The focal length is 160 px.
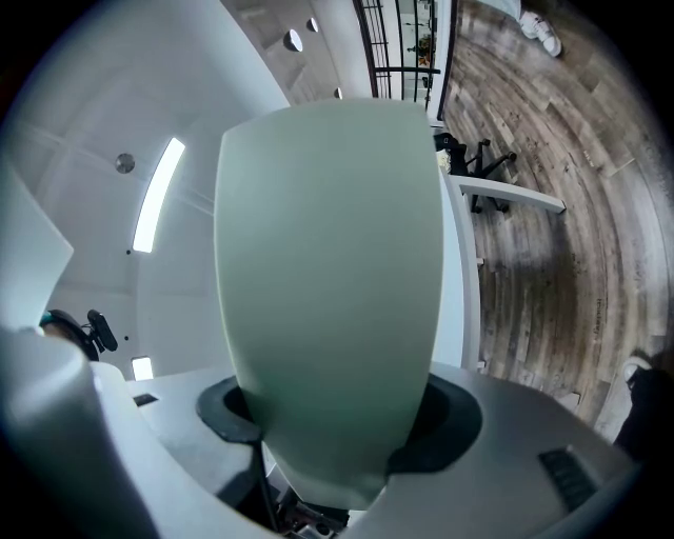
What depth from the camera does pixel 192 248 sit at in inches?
64.28

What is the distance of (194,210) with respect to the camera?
1.634 metres

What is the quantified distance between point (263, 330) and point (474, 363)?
0.489 meters

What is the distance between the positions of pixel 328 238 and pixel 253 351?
0.053 m

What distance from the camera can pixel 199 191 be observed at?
1653 millimetres

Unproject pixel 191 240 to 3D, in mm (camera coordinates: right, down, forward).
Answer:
(-1915, -417, 1628)

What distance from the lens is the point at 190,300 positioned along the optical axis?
1508 mm

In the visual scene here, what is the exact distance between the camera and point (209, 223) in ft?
6.164

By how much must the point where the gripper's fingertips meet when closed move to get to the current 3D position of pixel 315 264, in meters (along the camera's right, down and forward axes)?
(0.000, -0.055, -0.055)

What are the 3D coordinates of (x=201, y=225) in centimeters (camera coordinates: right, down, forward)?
(-188.6, -64.9, 176.9)

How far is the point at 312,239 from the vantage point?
50 mm

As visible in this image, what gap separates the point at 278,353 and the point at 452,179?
720mm

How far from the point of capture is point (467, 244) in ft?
1.278

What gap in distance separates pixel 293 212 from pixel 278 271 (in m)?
0.020

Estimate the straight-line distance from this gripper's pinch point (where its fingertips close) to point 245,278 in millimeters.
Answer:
78

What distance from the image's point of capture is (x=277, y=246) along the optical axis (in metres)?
0.051

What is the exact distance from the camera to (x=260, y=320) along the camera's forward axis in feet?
0.179

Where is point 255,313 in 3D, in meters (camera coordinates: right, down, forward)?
(-0.030, 0.015, 0.054)

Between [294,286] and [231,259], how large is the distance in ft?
0.087
